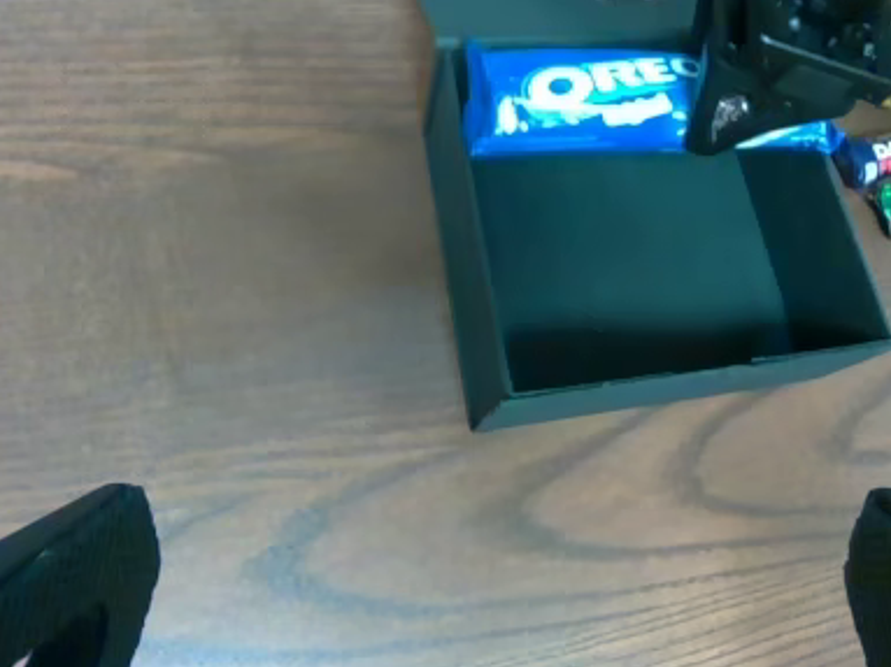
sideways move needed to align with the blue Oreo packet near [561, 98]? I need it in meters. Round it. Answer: right by 0.03
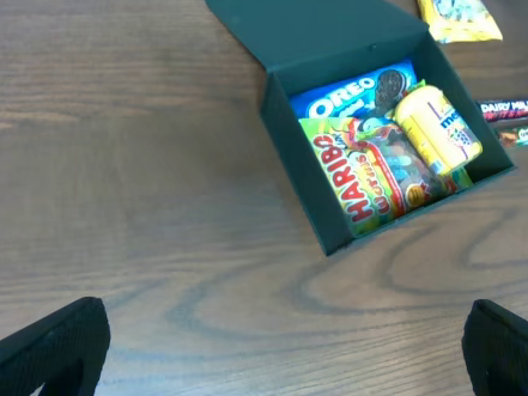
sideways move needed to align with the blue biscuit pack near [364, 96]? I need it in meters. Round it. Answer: right by 0.09
